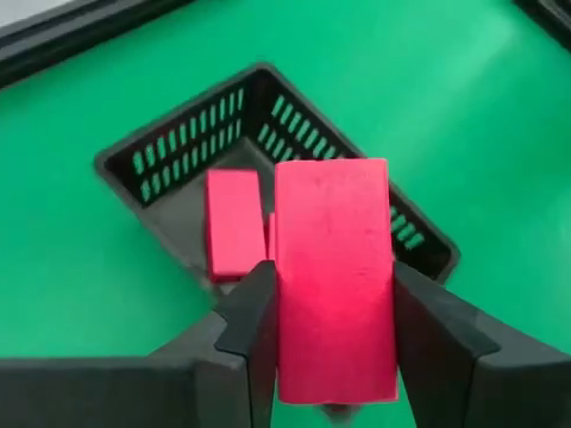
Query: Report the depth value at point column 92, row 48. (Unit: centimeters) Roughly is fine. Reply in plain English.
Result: I'd say 26 centimetres.
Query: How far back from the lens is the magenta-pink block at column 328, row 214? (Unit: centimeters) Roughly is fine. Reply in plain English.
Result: Approximately 10 centimetres.
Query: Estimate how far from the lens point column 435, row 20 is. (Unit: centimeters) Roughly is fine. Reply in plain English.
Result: That's 37 centimetres.
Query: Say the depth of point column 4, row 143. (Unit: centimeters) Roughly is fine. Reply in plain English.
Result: About 22 centimetres.
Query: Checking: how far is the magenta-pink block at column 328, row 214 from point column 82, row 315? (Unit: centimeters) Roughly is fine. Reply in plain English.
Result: Around 16 centimetres, point to point.
